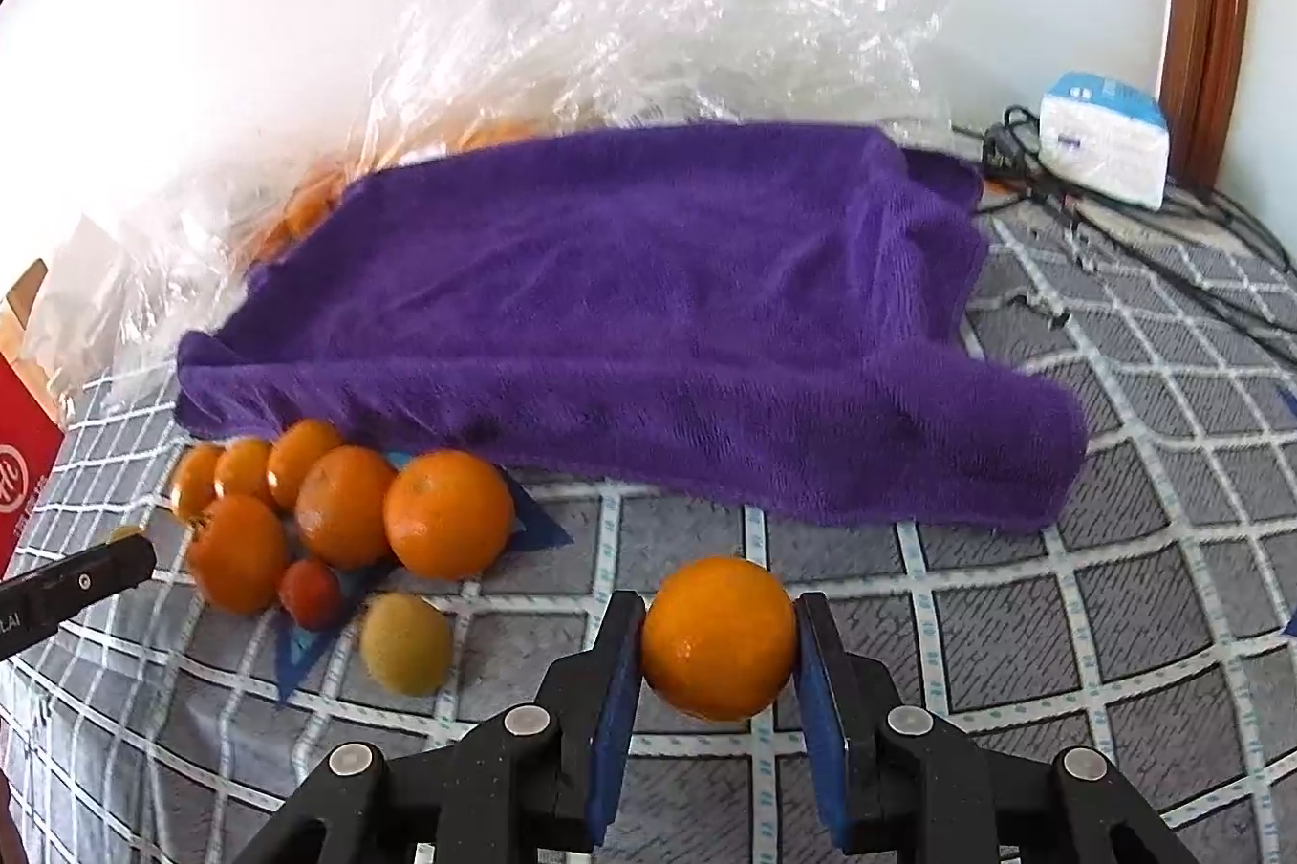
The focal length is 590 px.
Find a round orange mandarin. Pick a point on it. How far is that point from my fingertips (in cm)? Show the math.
Where the fingertips would meet: pixel (722, 621), depth ≈ 12.9 cm
Round orange mandarin: pixel (719, 637), depth ≈ 9.8 cm
Forward = object depth − fingertip depth = 9.8 − 12.9 = -3.1 cm
Right of the fingertips ≈ -0.1 cm
Down from the fingertips ≈ -0.6 cm
Straight-line distance = √(forward² + right² + down²) = √((-3.1)² + (-0.1)² + (-0.6)²) = 3.2 cm
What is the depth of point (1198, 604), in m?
0.119
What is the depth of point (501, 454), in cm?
18.3
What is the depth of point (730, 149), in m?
0.285
